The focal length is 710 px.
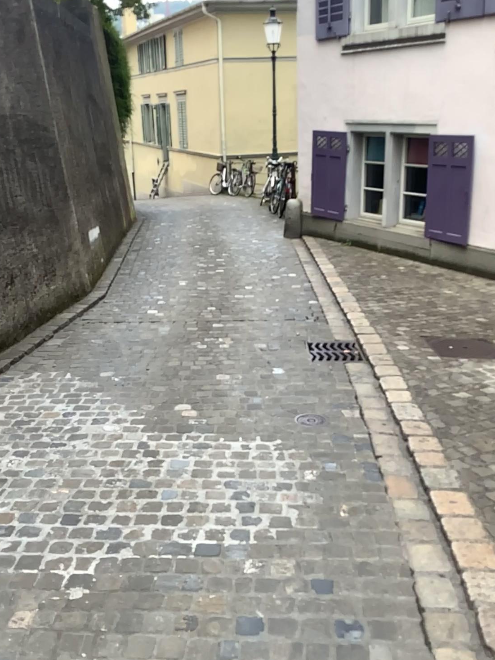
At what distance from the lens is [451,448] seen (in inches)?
137

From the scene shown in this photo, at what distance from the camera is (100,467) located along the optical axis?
3.32 m

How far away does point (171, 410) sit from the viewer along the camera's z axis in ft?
13.1

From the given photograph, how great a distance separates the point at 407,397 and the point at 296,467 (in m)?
1.09

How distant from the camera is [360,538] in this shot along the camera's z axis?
2753mm

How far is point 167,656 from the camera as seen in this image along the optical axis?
2122 millimetres

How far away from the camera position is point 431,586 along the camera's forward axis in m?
2.45

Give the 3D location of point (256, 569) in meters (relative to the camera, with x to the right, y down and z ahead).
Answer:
(0.03, 0.86, 2.56)

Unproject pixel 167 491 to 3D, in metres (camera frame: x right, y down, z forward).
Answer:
(-0.35, 0.71, 3.11)

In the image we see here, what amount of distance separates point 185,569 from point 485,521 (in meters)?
1.20

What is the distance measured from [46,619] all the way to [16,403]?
201cm

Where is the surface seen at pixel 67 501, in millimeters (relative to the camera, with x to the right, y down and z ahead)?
(-765, 729, 3002)

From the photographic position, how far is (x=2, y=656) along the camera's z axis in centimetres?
210

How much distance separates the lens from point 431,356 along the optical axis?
4.93 metres

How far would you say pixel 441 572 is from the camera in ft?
8.26
